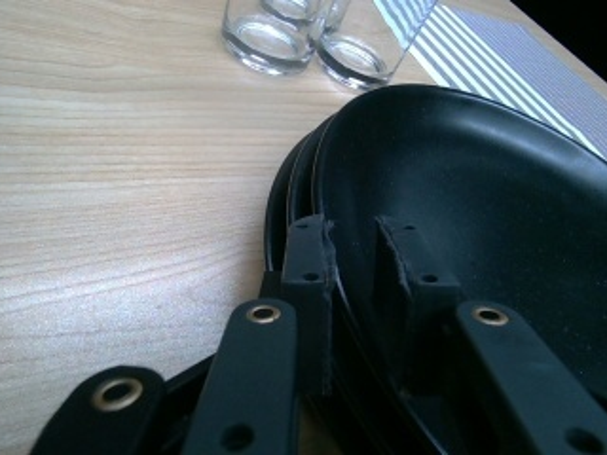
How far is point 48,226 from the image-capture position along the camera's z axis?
0.14 m

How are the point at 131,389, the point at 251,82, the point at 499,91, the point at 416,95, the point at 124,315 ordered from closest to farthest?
the point at 131,389 → the point at 124,315 → the point at 416,95 → the point at 251,82 → the point at 499,91

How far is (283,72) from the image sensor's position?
24.8cm

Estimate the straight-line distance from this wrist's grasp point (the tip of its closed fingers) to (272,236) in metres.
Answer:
0.03

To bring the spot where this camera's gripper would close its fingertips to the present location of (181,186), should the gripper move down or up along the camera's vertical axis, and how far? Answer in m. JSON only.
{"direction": "up", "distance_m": 0.024}

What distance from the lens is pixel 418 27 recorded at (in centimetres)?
25.3

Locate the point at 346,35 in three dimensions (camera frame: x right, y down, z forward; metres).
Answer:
(0.026, -0.118, 0.252)

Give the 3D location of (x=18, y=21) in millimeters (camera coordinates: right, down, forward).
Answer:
(-134, -97, 196)

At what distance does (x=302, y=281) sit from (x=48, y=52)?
186 millimetres

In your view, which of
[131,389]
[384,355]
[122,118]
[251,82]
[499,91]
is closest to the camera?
[131,389]

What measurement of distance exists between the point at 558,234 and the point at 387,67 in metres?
0.14

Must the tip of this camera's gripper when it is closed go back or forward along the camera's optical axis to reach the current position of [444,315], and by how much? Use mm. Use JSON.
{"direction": "back", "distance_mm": 38}

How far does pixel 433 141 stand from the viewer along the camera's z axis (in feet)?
0.68

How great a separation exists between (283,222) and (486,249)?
10.5 cm

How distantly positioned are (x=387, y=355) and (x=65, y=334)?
9.2 cm

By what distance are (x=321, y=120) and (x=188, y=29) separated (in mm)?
98

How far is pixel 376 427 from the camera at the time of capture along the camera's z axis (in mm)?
80

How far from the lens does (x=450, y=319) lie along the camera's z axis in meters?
0.07

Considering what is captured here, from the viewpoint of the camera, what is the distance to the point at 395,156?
0.19 metres

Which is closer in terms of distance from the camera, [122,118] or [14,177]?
[14,177]

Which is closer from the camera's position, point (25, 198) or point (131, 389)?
point (131, 389)

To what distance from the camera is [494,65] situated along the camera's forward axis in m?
0.41

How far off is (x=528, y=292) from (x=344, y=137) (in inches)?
4.17

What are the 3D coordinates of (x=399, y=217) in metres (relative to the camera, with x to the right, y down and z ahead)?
(0.042, -0.004, 0.177)

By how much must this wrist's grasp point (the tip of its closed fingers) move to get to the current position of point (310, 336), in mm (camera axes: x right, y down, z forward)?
(-11, 13, -36)

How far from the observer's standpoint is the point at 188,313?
0.448 feet

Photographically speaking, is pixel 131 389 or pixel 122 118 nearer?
pixel 131 389
